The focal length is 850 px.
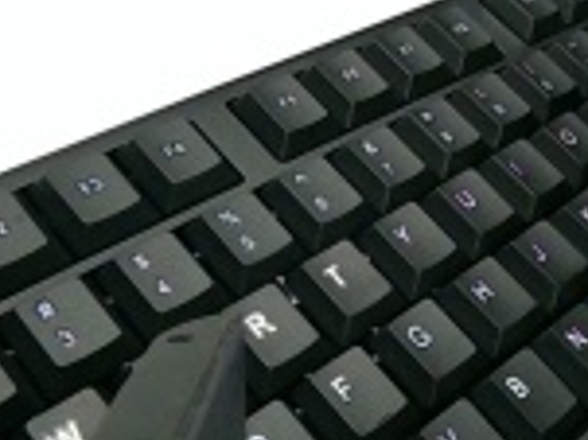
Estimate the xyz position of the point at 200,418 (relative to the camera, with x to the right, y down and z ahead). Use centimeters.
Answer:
(-0.9, 1.9, 8.2)

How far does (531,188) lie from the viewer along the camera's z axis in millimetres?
186

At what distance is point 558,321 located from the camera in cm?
16.4

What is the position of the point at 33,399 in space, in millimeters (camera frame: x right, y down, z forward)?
(-41, 29, 135)

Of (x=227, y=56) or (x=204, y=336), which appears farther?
(x=227, y=56)

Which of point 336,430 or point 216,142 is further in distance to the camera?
point 216,142

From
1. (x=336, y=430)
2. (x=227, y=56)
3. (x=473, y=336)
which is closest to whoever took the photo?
(x=336, y=430)

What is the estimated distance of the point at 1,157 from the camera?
191 mm

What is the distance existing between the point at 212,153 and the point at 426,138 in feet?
0.160

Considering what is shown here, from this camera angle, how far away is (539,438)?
14.7 cm

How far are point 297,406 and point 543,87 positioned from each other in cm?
10.8

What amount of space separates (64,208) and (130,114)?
5.5 cm

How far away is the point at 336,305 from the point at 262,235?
2.0 centimetres

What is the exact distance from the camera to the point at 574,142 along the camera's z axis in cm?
19.9

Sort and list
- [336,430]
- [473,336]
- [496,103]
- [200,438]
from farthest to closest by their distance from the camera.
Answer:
[496,103], [473,336], [336,430], [200,438]

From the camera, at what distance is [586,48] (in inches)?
8.74

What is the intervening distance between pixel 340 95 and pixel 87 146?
0.056m

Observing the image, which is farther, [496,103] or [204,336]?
[496,103]

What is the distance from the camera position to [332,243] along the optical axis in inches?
6.68

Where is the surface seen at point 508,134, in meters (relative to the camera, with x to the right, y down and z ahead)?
(0.050, -0.020, 0.198)

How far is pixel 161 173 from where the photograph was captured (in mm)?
165

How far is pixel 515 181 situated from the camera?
18.6cm
